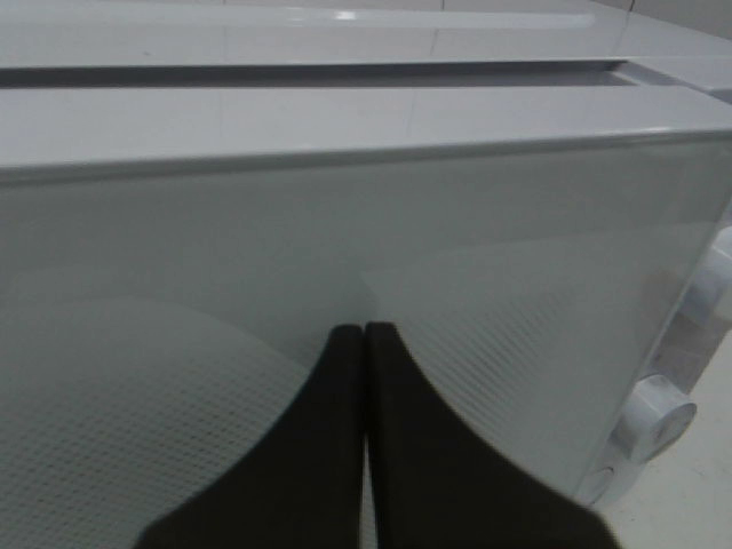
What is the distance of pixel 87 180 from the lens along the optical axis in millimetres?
86

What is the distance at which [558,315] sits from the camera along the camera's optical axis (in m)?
0.149

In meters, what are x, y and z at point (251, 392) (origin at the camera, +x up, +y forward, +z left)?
(-0.030, 0.119, 0.024)

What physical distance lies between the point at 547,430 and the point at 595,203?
8.2 centimetres

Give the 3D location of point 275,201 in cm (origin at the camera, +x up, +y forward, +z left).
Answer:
(0.8, 10.0, 1.6)

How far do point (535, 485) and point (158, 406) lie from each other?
76 millimetres

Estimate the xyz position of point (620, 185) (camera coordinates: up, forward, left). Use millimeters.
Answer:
(15, 132, -60)

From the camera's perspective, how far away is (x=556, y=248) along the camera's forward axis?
135 mm

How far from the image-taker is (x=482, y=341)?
142 millimetres

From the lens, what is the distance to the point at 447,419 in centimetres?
8.2

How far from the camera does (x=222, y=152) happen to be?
0.093 meters

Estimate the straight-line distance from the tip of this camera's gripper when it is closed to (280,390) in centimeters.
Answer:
1.8

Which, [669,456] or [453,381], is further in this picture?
[669,456]

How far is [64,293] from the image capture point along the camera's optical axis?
0.093 m

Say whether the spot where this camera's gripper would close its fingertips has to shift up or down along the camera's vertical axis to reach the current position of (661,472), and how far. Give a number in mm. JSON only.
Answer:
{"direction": "down", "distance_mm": 106}

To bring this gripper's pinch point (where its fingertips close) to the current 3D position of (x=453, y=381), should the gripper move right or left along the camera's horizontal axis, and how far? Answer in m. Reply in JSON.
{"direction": "right", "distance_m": 0.023}

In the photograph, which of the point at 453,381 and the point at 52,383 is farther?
the point at 453,381

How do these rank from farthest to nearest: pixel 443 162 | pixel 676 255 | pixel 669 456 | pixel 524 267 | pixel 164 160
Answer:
pixel 669 456
pixel 676 255
pixel 524 267
pixel 443 162
pixel 164 160

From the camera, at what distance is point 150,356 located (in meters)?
0.105

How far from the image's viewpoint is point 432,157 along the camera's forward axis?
0.108 m

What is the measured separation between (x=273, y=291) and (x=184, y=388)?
26mm

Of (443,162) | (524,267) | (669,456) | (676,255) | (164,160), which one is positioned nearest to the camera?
(164,160)

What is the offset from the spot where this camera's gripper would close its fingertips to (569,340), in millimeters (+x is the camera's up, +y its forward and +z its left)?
(7, 37, -57)

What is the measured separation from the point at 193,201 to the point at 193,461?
6.1 cm

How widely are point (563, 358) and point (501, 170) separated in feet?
0.233

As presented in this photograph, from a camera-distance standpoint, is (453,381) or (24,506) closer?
(24,506)

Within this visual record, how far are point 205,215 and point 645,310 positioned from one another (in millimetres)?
131
